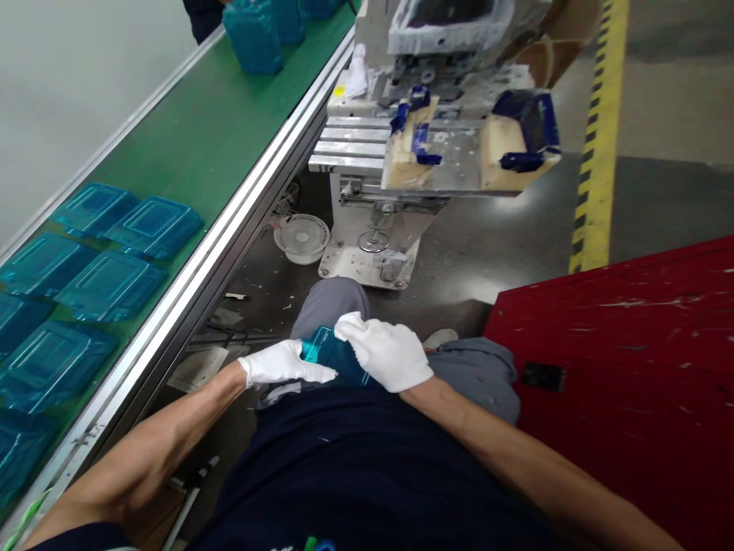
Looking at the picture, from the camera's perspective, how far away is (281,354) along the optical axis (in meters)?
0.33

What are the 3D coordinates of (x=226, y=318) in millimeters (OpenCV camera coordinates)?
(-684, 278, 1034)

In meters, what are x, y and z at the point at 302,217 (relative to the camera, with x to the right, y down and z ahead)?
(-0.281, -0.336, 1.005)

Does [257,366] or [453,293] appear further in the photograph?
[453,293]

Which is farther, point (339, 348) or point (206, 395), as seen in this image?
point (339, 348)

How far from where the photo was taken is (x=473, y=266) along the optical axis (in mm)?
1323

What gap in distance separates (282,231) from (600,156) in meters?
1.75

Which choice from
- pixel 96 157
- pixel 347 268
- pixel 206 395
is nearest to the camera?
pixel 206 395

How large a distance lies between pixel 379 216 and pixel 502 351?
0.51m

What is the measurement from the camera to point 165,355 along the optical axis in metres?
0.30

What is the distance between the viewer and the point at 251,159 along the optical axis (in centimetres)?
42.2

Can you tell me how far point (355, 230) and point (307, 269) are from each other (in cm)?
36.3

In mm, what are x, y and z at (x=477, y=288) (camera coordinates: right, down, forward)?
(491, 81, 1290)

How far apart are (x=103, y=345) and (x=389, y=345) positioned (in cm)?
40.8

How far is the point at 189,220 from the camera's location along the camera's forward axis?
1.063ft

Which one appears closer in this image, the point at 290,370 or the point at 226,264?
the point at 290,370

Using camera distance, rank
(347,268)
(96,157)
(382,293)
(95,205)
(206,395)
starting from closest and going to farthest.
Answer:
1. (206,395)
2. (95,205)
3. (96,157)
4. (347,268)
5. (382,293)

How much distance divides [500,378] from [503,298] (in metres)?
0.66

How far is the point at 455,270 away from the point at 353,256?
20.65 inches

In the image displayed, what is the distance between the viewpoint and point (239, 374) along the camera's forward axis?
0.29 metres

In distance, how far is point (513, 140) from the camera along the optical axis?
302 mm

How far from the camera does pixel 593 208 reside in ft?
4.99

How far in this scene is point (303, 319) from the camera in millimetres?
467
